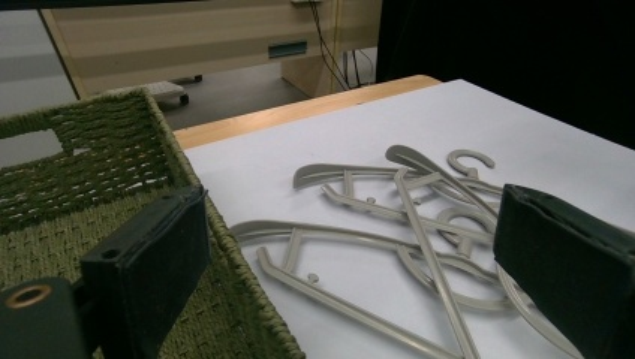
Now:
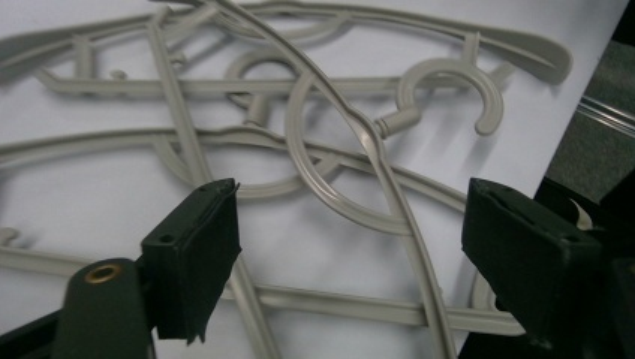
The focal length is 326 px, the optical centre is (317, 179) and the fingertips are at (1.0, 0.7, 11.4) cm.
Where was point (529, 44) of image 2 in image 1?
out of view
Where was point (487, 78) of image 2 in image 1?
out of view
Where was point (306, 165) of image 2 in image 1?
[513, 293]
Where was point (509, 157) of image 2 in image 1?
out of view
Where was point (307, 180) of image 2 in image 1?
[515, 303]
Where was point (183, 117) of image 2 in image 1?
[425, 239]
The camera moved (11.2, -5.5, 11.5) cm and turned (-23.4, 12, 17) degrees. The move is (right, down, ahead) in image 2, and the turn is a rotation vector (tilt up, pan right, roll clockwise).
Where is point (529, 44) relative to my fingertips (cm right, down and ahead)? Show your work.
Same point in image 1: out of view, so can't triangulate
Depth by eye ≈ 24.7 cm
Right of the camera ≈ 16.2 cm
Down from the camera ≈ -10.4 cm
Offset = (right, down, depth) - fingertips = (16.2, -10.4, 24.7) - (1.0, 0.7, 11.4) = (15.2, -11.1, 13.3) cm
Between the fingers? no
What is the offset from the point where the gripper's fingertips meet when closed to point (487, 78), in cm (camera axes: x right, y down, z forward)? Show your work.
Same point in image 1: out of view, so can't triangulate
Depth by eye ≈ 22.5 cm
Right of the camera = (x - centre x) · depth / focal length = (487 - 317) · 22.5 / 326 = 11.7 cm
Down from the camera = (y - centre y) · depth / focal length = (78 - 179) · 22.5 / 326 = -7.0 cm
Offset = (right, down, depth) - fingertips = (11.7, -7.0, 22.5) - (1.0, 0.7, 11.4) = (10.7, -7.7, 11.1) cm
Between the fingers? no
